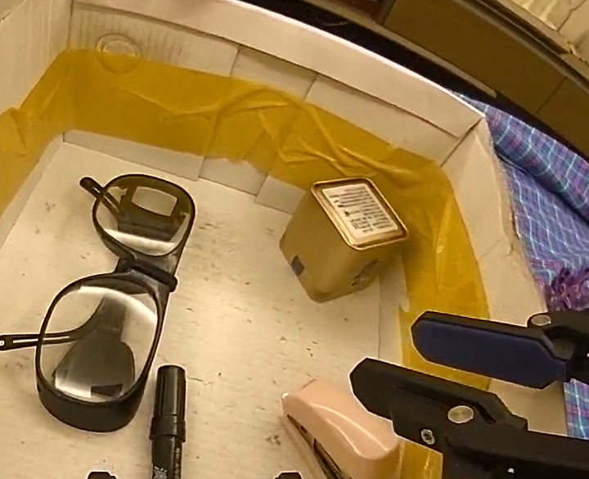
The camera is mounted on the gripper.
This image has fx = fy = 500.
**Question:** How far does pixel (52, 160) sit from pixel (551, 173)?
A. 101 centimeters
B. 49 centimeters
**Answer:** B

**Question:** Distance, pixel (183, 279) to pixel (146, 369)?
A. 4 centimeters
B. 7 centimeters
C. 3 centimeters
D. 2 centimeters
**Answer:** B

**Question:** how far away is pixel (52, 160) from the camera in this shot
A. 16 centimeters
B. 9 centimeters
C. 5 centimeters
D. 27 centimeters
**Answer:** D

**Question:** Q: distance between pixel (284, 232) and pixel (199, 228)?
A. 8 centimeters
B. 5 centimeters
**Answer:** B

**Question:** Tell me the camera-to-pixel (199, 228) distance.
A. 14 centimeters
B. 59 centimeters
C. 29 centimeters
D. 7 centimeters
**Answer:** C

